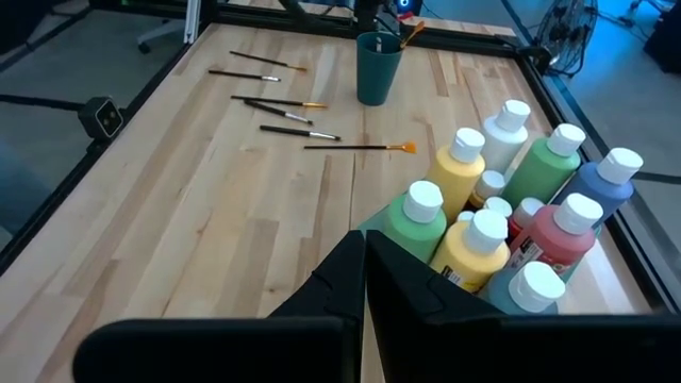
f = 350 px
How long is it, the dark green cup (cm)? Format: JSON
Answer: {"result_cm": 12.0}
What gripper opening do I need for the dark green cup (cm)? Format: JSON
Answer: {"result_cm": 6.6}
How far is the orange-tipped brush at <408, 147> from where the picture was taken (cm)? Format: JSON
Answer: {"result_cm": 55.7}
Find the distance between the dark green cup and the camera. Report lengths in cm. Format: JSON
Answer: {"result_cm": 56.3}
